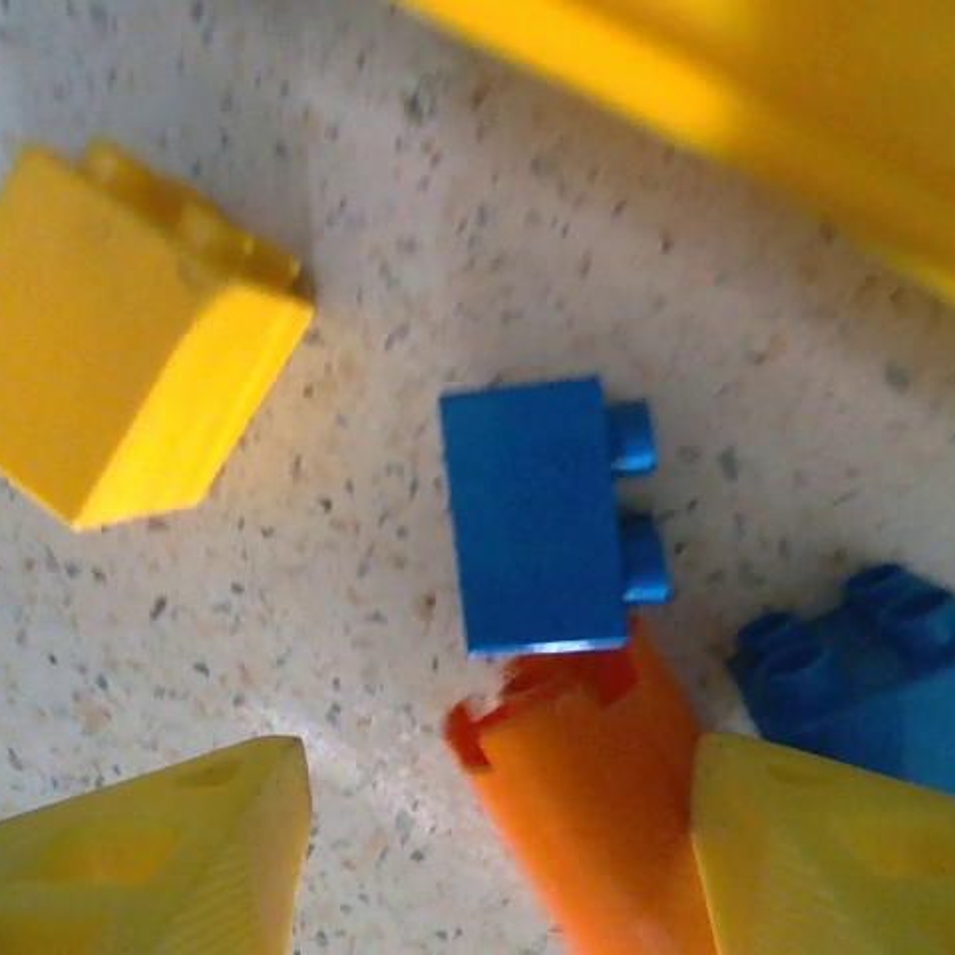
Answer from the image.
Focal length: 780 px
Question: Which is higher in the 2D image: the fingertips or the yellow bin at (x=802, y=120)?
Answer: the yellow bin at (x=802, y=120)

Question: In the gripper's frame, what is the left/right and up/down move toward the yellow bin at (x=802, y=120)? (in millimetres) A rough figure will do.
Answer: 30 millimetres right, 71 millimetres up

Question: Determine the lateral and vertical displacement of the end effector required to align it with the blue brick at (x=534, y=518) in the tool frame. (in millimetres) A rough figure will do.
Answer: 4 millimetres right, 29 millimetres up

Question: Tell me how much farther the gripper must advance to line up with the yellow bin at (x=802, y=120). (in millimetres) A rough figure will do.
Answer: about 18 millimetres

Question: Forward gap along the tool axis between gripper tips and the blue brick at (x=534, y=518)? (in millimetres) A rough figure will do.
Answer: about 11 millimetres

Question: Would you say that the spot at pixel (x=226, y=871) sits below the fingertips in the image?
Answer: yes

